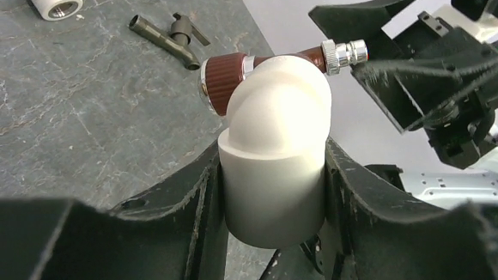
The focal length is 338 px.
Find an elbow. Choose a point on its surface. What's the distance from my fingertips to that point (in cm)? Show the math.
Where the fingertips would meet: pixel (275, 140), depth ≈ 14.9 cm
Elbow: pixel (274, 140), depth ≈ 9.8 cm
Forward = object depth - fingertip depth = 9.8 - 14.9 = -5.1 cm
Right of the fingertips ≈ 0.0 cm
Down from the fingertips ≈ -0.6 cm
Straight-line distance = √(forward² + right² + down²) = √((-5.1)² + 0.0² + (-0.6)²) = 5.1 cm
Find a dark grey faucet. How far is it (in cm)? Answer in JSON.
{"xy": [164, 35], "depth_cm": 43.7}
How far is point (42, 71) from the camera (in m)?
0.29
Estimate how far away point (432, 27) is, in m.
0.33
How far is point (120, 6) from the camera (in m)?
0.42
